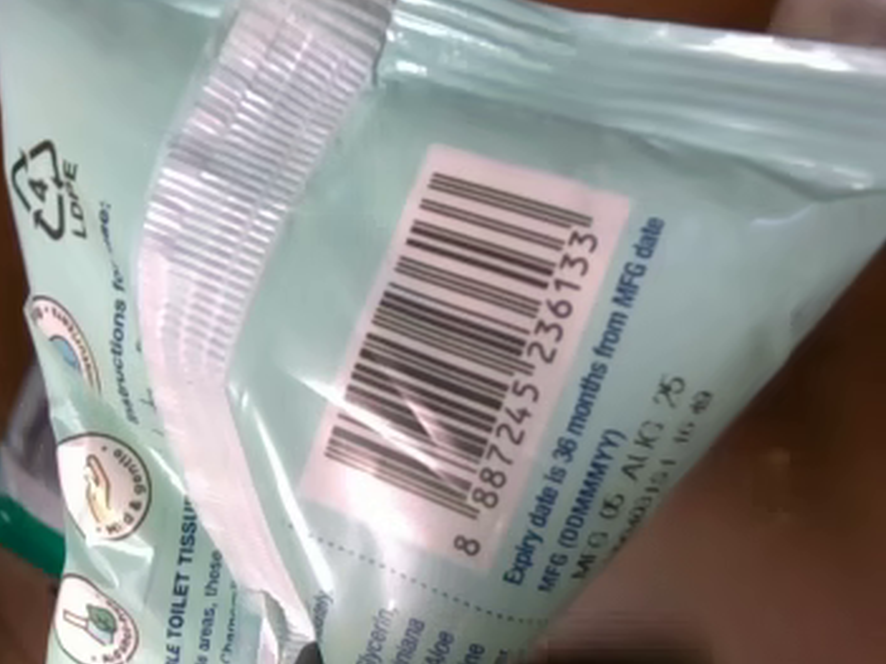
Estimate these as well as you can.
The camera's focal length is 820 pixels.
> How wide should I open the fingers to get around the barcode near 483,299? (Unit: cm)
1.5 cm
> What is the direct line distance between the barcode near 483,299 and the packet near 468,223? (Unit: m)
0.006 m
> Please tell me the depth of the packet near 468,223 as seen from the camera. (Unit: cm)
5.9 cm
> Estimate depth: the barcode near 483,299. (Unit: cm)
5.9 cm
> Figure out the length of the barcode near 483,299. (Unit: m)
0.029 m
